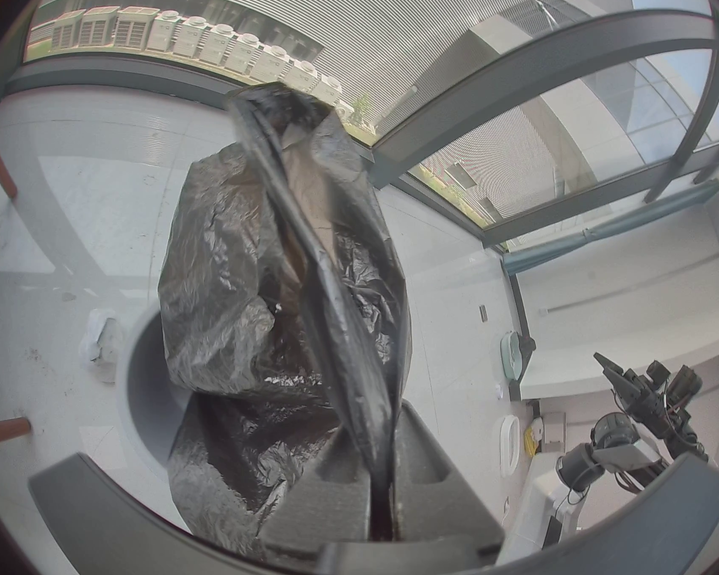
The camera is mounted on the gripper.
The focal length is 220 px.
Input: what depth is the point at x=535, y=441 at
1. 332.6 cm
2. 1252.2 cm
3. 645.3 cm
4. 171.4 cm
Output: 4
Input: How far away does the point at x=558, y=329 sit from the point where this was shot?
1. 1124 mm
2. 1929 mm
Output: 2
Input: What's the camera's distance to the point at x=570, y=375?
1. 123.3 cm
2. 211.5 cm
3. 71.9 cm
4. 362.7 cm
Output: 1
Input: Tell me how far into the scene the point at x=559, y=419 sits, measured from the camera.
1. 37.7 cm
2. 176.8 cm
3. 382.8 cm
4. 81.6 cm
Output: 2
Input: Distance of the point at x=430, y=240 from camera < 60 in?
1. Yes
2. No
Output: 1
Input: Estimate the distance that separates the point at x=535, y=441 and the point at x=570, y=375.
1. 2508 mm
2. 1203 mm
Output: 2
